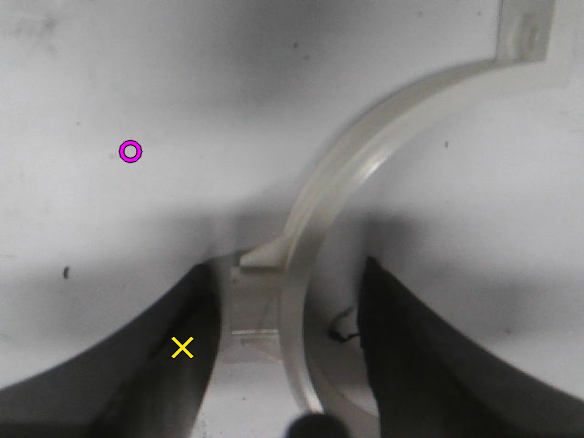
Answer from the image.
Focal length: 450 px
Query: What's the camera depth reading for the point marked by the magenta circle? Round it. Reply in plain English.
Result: Its depth is about 4 inches.
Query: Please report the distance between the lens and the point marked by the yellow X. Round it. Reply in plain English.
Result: The point marked by the yellow X sits about 4 inches away.
